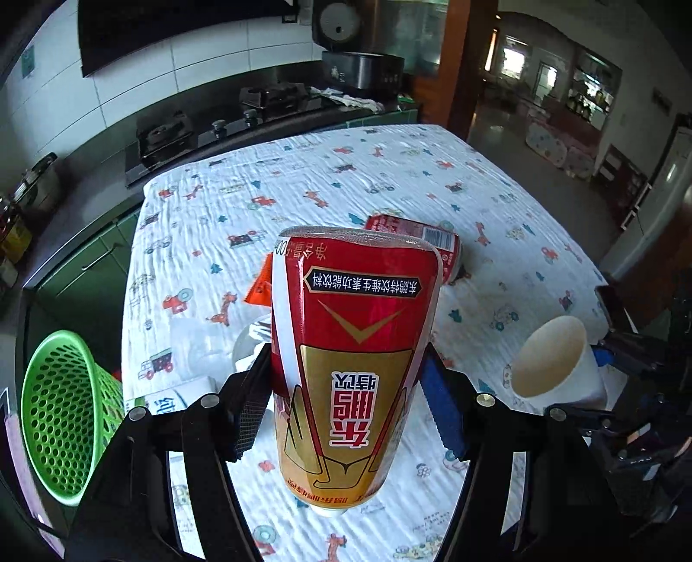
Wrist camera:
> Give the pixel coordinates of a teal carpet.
I can't tell, because I don't see any teal carpet.
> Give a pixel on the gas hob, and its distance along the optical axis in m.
(216, 126), 0.620 m
